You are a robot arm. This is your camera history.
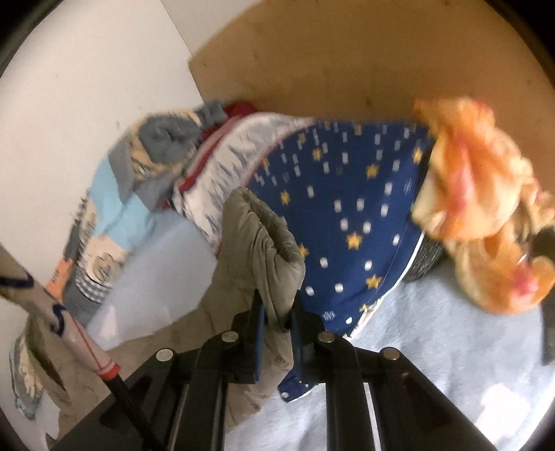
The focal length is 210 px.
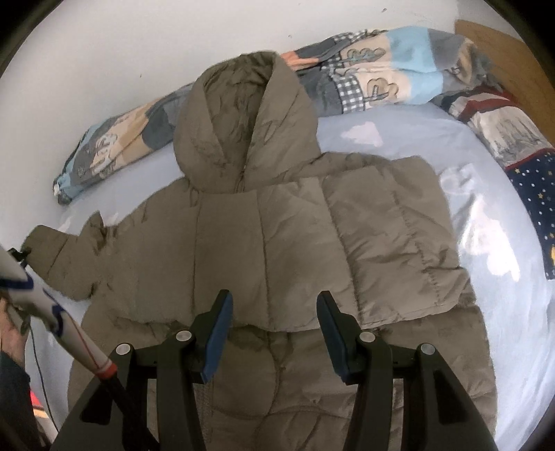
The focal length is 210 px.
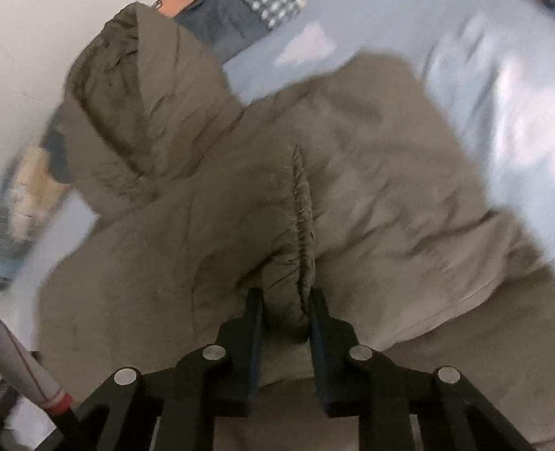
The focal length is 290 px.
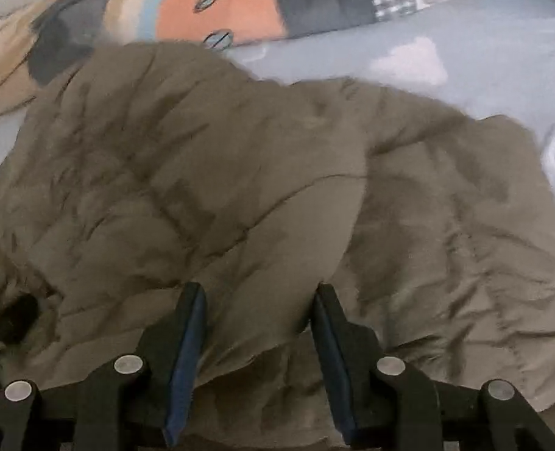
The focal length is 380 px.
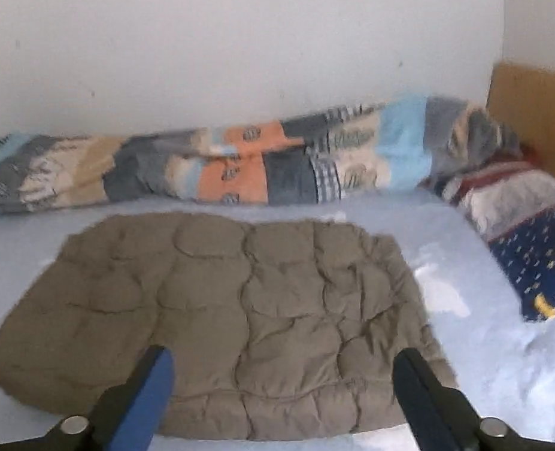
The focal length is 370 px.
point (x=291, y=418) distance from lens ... 0.290m
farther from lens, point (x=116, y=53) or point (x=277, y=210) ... Point (x=116, y=53)
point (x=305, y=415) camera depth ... 0.289m
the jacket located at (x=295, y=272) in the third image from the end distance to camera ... 0.121m
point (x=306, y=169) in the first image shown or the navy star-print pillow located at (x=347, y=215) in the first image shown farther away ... Point (x=306, y=169) in the first image shown
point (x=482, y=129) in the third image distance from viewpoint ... 0.173m
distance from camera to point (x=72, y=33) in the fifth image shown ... 1.133m
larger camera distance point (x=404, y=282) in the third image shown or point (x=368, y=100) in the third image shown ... Point (x=368, y=100) in the third image shown
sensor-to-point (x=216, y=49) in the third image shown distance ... 0.384m
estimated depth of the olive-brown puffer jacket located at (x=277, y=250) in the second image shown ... 0.188m
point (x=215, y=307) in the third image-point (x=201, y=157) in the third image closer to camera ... Point (x=215, y=307) in the third image
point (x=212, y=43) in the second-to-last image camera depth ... 0.441m
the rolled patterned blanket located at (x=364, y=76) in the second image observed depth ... 0.353m
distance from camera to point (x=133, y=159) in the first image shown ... 0.384m
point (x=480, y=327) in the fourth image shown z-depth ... 0.159m
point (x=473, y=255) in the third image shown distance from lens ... 0.121m
